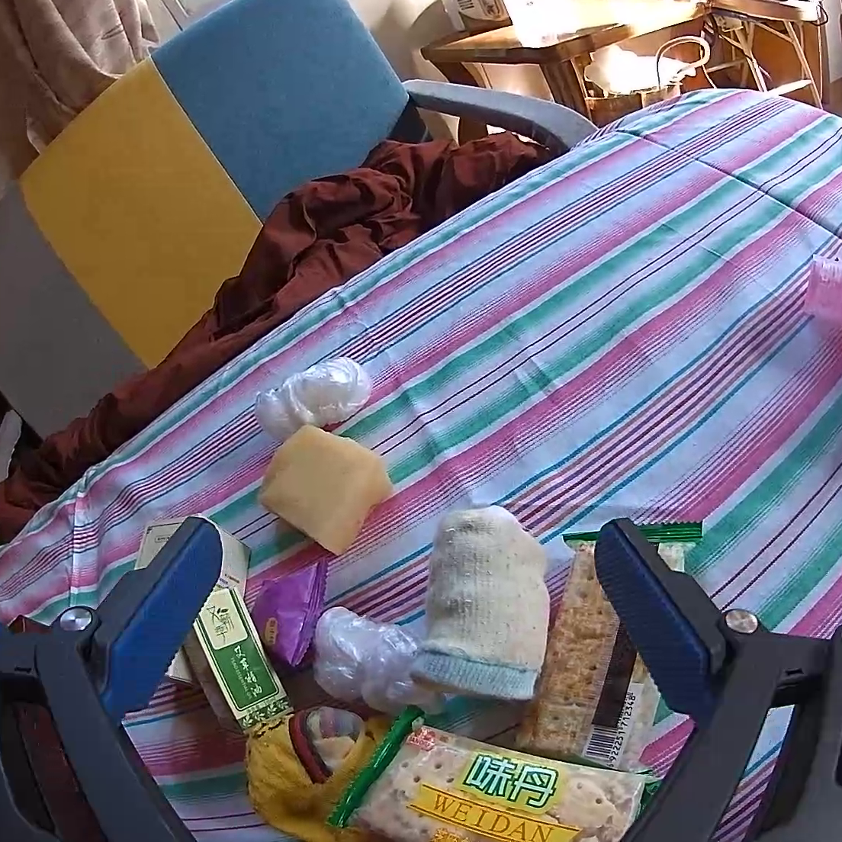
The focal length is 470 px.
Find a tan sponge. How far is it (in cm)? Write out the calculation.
Position in the image: (326, 482)
Edges: (296, 527), (355, 441)
Size in pixels = √((355 - 296)² + (527 - 441)²) = 104 px
True size ≈ 5.5 cm
Distance = focal length · true size / size in pixels = 470 · 5.5 / 104 = 24.9 cm
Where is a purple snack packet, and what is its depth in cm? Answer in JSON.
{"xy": [287, 605], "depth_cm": 19.8}
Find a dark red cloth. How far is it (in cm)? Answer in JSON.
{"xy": [339, 223], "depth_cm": 54.7}
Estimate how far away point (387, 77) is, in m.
0.752
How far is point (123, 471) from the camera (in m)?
0.376
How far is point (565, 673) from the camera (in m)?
0.147
